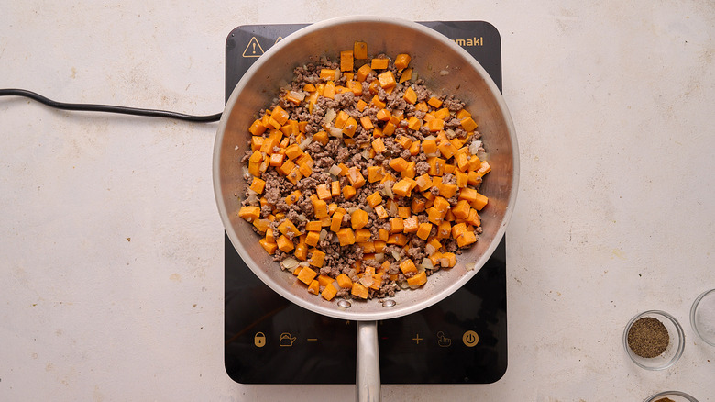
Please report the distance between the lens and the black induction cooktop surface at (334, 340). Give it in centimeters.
53.2 centimeters.
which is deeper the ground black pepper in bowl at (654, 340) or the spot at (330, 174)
That would be the ground black pepper in bowl at (654, 340).
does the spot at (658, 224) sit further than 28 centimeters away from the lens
Yes
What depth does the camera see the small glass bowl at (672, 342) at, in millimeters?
576 millimeters or so.
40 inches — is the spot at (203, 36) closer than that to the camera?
Yes
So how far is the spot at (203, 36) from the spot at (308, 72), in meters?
It comes to 0.143 meters.
